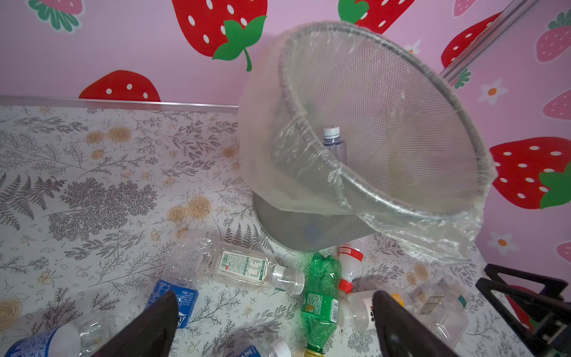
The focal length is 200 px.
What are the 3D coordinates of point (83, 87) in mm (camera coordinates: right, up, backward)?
(-406, 198, -419)

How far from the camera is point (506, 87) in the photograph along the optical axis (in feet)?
1.766

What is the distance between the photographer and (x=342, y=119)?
38.9 centimetres

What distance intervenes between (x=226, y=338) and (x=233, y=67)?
1.676 ft

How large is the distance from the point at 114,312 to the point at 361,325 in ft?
1.302

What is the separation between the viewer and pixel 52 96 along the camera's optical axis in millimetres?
413

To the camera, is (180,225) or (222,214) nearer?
(180,225)

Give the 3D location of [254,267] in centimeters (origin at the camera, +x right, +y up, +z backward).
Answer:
(-3.8, -12.1, -32.4)

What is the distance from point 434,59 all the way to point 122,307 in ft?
3.039

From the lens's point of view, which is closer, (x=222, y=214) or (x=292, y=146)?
(x=292, y=146)

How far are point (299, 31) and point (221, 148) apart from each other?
299 mm

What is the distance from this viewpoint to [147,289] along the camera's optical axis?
1.057 ft

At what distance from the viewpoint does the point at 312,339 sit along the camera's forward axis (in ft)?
1.071

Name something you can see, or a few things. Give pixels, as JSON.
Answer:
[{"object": "clear white-labelled bottle", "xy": [244, 268]}]

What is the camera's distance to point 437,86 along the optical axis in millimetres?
284

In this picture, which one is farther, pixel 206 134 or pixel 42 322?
pixel 206 134

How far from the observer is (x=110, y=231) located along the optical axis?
341 millimetres

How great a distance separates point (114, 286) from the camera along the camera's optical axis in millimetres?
312
